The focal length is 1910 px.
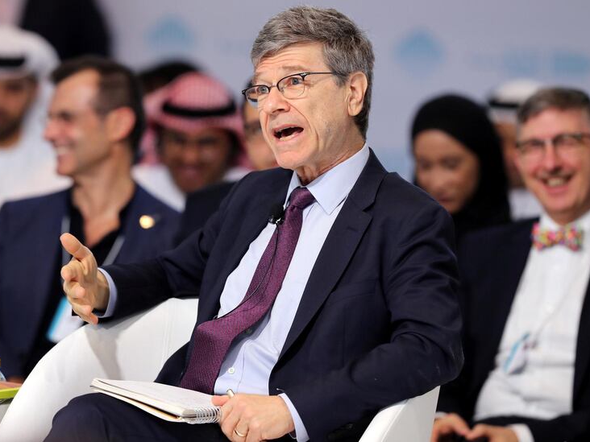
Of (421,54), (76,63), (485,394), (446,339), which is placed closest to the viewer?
(446,339)

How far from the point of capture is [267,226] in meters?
5.55

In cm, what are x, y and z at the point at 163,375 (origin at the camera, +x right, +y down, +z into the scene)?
(-38, 44, 543)

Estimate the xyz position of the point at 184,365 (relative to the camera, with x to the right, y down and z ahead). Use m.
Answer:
(-0.31, 0.41, 5.41)

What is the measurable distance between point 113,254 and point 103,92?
4.19 feet

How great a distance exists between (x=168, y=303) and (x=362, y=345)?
1065mm

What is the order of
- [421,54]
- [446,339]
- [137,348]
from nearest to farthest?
[446,339] → [137,348] → [421,54]

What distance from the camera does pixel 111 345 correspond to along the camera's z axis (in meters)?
5.50

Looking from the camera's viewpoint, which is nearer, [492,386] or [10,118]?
[492,386]

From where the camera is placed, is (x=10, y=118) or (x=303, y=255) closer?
(x=303, y=255)

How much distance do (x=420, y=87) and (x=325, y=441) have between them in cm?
669

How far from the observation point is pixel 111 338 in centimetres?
551

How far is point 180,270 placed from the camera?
19.2 feet

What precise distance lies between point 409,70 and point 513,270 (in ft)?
12.2

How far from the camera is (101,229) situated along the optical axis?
28.3ft

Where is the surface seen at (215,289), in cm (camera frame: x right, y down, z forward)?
(-22, 19, 541)

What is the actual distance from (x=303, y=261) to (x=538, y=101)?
111 inches

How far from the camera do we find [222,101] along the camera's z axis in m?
11.5

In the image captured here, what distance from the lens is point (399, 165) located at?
36.4 feet

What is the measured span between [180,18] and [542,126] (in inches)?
190

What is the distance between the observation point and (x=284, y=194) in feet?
18.6

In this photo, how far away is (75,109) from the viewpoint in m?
9.12
